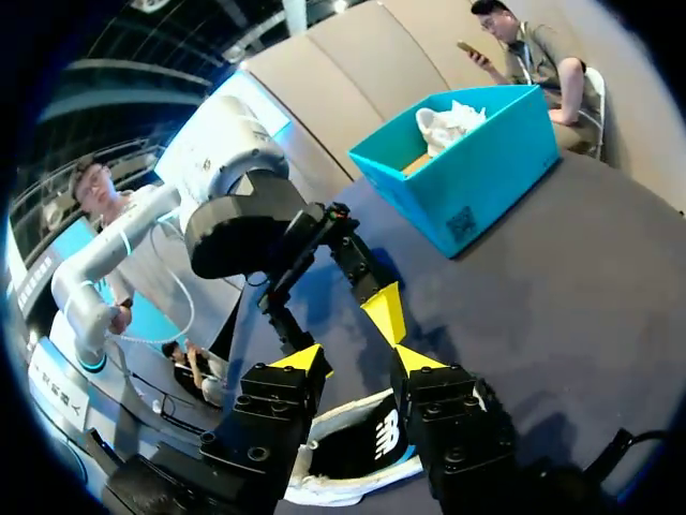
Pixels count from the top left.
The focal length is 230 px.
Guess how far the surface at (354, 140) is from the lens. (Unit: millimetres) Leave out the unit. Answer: 1728
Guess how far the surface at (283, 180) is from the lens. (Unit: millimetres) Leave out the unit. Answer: 196
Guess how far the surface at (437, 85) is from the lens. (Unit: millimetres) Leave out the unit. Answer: 1588
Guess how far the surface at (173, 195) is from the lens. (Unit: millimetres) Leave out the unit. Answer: 459
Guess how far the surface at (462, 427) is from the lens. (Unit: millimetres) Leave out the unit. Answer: 53
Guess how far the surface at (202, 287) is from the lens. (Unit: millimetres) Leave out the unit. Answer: 677
